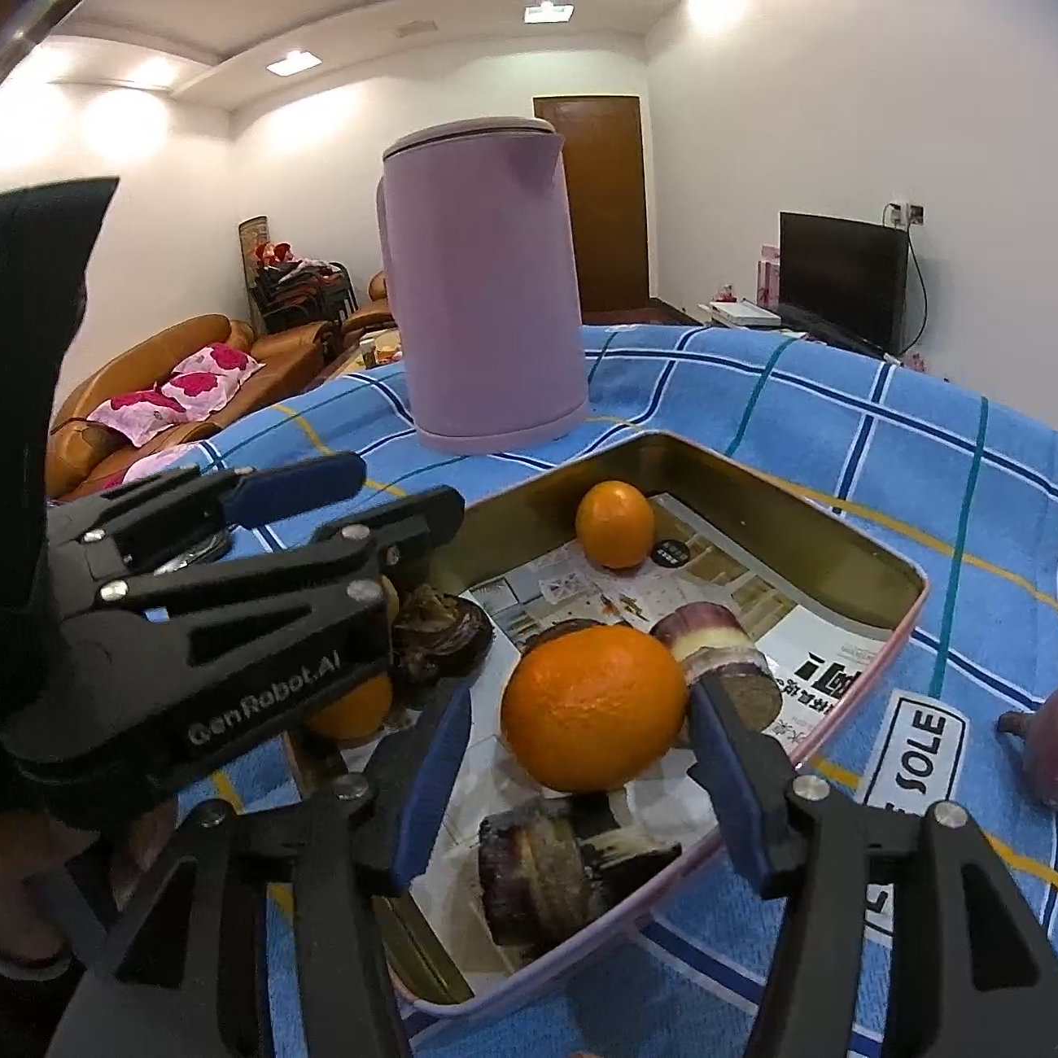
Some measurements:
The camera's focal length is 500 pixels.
With the camera held level facing north, which way from centre lies the tray @ (812, 582), west or east? -> east
If you crop this photo a little at a time from the top edge, which of the large orange @ (595, 703) or the small orange fruit @ (613, 519) gets cut off first? -> the small orange fruit
